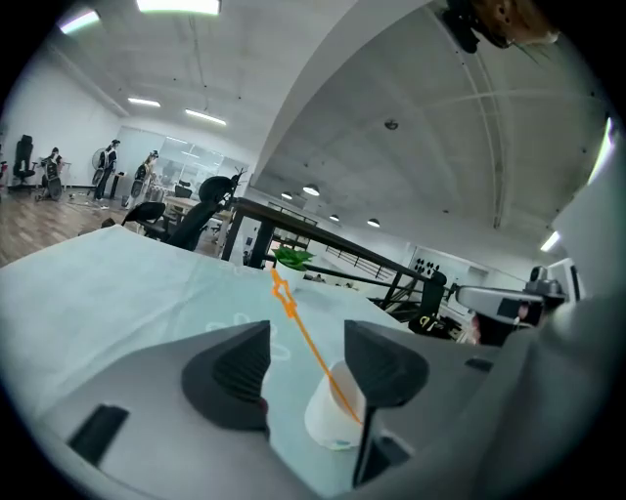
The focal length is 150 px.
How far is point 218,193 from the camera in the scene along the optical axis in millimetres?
634

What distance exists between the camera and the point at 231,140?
3473 millimetres

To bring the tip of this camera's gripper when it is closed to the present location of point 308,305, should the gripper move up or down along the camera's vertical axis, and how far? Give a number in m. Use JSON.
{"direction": "down", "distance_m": 0.128}

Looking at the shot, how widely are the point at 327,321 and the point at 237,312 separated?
24.8cm

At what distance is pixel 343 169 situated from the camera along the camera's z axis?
4.47m

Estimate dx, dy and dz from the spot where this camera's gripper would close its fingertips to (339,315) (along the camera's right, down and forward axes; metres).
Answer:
(0.088, 0.173, 0.358)

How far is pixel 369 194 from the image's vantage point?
219.44 inches

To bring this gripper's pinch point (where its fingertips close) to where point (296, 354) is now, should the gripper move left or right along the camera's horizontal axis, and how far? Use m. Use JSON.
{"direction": "left", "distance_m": 0.036}

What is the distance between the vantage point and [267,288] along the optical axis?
1.504ft

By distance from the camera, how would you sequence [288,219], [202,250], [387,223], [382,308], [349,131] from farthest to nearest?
[387,223], [349,131], [202,250], [382,308], [288,219]

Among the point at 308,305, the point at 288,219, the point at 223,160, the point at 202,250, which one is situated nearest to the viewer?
the point at 308,305

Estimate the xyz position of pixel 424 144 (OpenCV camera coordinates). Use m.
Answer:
(2.256, -2.120, 2.145)

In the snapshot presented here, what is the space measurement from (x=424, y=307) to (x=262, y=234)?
6.147 ft

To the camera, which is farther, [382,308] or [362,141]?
[362,141]

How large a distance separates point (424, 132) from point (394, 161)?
1.27 m

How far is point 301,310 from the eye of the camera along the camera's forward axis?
41.3 centimetres

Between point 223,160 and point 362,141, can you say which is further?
point 223,160

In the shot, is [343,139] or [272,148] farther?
[343,139]

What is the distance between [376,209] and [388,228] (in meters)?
1.04

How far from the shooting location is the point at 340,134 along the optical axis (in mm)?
2934

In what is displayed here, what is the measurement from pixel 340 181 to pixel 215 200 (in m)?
5.53

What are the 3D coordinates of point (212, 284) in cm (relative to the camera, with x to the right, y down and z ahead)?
(-26.3, 9.5, 34.4)

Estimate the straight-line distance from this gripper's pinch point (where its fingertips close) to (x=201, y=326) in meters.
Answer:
0.24

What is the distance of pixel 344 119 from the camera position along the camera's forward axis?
96.54 inches

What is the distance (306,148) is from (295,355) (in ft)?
16.22

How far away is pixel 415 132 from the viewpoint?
6.556 ft

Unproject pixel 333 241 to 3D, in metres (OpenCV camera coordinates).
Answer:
(0.128, -0.045, 0.870)
